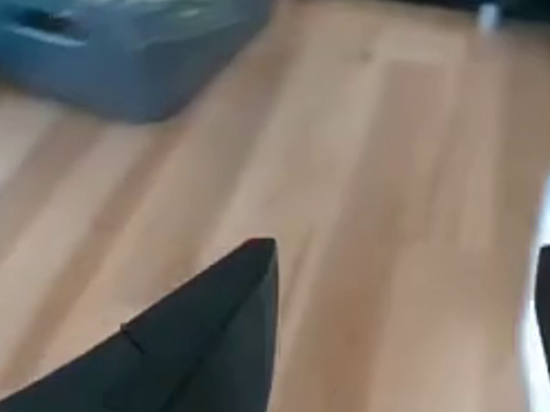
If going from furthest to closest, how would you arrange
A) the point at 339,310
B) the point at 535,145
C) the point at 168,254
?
the point at 535,145
the point at 168,254
the point at 339,310

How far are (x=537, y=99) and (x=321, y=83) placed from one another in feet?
0.47

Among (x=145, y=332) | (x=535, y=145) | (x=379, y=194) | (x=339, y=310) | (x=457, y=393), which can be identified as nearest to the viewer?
(x=145, y=332)

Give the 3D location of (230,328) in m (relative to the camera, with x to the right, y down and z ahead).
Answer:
(-0.004, 0.013, 0.078)

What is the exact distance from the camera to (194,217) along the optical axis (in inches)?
14.75

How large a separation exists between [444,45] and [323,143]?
0.15 metres

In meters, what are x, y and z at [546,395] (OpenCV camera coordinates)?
(0.109, 0.076, 0.283)

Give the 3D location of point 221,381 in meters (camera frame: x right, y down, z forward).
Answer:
(-0.005, 0.018, 0.075)

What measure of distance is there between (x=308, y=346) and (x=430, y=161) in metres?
0.15

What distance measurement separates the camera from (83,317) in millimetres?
328

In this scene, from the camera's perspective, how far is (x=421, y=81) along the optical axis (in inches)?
18.52

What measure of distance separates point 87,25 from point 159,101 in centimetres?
5.7

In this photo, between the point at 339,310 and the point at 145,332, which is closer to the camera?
the point at 145,332

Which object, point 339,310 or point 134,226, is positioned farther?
point 134,226

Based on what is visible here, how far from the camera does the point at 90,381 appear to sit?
66mm

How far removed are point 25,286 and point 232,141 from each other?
139 millimetres

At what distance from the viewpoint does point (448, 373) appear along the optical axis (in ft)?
0.99

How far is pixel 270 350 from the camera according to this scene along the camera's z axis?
99 mm

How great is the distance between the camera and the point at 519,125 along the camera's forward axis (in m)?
0.43

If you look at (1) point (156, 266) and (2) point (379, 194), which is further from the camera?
(2) point (379, 194)

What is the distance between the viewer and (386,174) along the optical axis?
1.309 ft

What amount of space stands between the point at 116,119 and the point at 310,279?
0.17 metres

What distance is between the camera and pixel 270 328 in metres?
0.10
